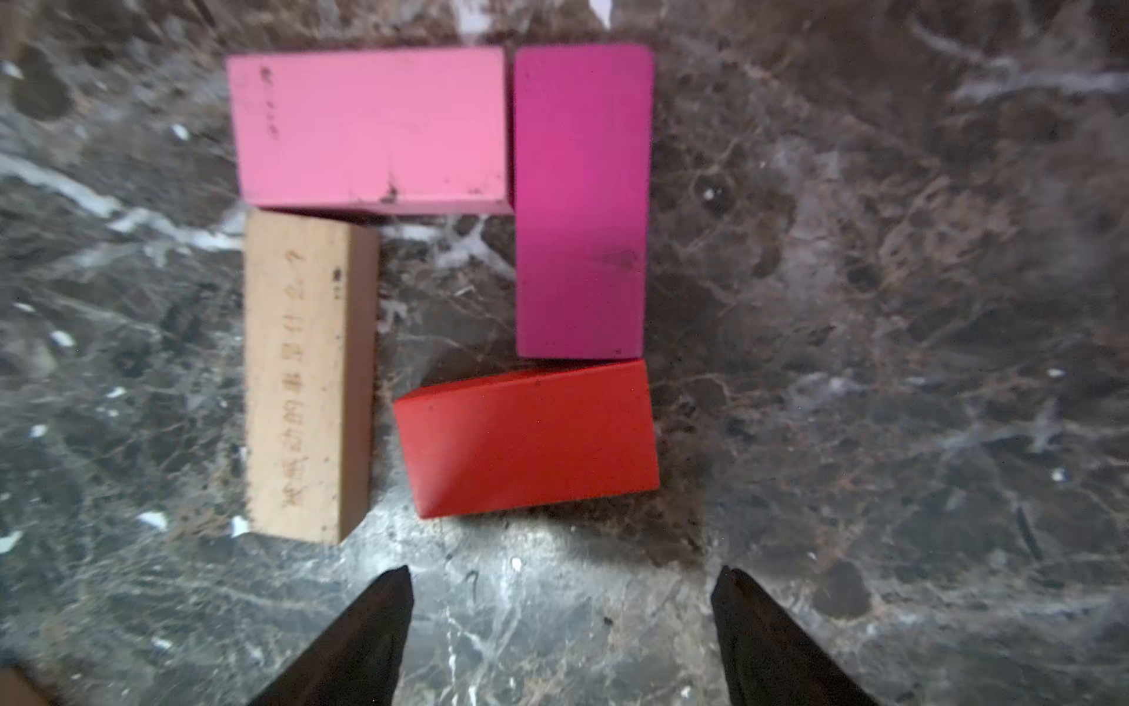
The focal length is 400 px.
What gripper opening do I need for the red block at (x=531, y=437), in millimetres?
31 mm
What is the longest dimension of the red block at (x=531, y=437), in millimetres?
60 mm
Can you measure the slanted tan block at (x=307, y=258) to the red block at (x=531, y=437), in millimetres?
64 mm
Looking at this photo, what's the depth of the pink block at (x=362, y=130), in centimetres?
8.5 cm
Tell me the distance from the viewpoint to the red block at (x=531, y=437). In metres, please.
0.094 m
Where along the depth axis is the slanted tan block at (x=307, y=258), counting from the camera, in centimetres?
9.1 cm
